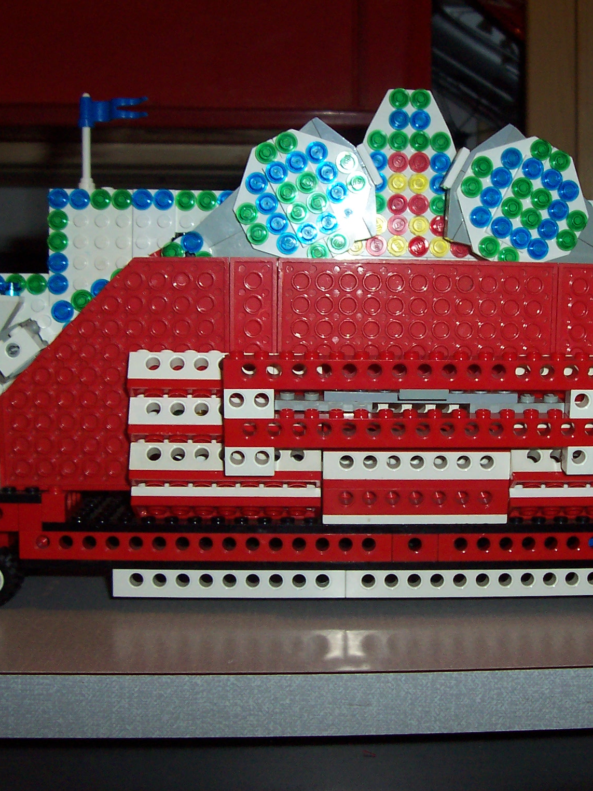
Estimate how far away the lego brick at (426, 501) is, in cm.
38.8
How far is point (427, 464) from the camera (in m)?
0.383
